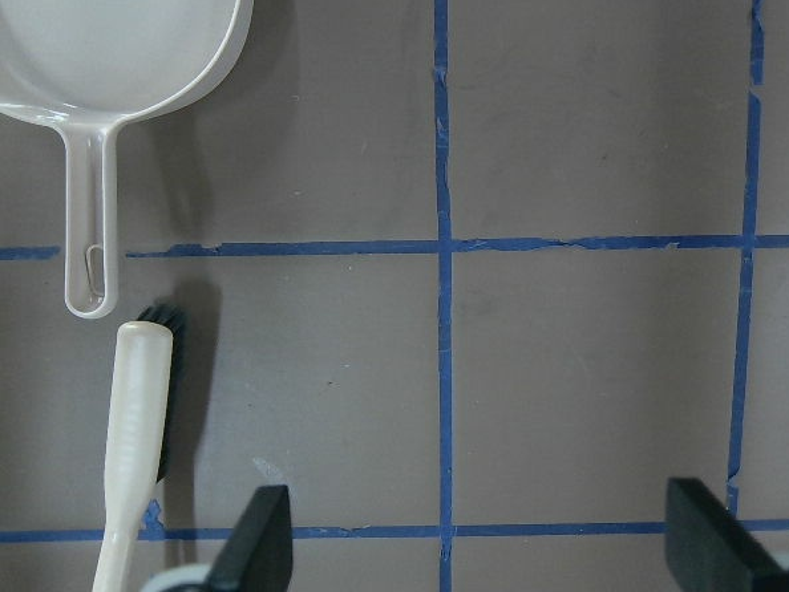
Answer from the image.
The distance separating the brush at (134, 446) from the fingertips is 0.372 metres.
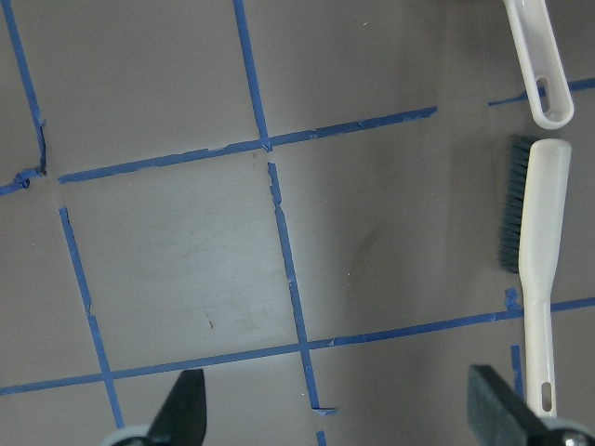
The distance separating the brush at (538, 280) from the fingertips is 0.346 metres.
